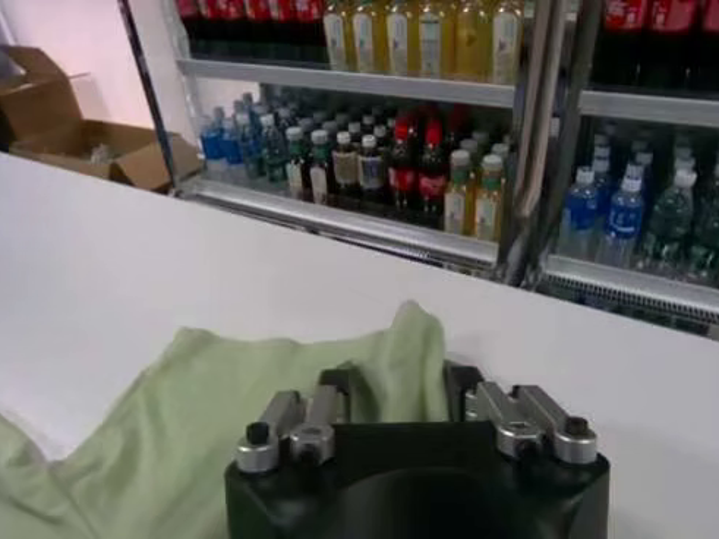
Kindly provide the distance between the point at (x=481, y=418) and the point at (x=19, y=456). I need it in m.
~0.197 metres
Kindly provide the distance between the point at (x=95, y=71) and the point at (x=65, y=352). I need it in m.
~2.661 metres
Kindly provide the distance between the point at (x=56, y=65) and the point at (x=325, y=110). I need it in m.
~1.974 metres
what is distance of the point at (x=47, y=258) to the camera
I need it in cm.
~35.2 centimetres
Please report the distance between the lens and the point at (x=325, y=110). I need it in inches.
~51.2 inches
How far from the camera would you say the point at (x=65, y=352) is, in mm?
~270 millimetres
